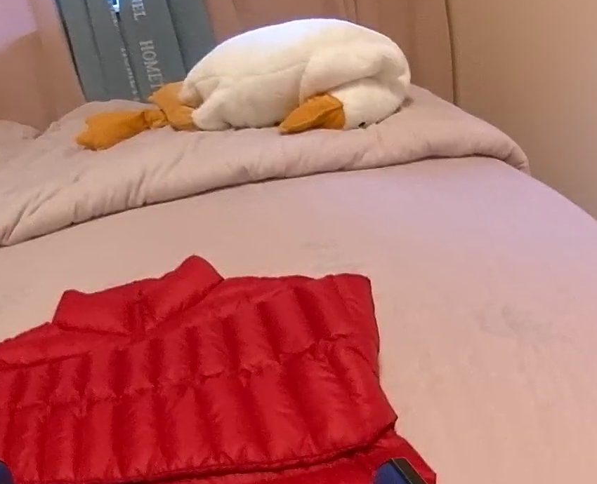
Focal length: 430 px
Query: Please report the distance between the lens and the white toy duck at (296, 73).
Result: 80 cm
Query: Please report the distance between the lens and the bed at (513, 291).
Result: 46 cm
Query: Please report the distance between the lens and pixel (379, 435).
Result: 27 cm
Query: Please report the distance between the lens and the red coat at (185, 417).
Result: 28 cm
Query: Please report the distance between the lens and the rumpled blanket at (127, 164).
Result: 75 cm
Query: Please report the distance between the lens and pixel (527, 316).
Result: 42 cm
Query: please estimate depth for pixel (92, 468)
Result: 24 cm
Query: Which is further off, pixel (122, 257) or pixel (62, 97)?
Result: pixel (62, 97)
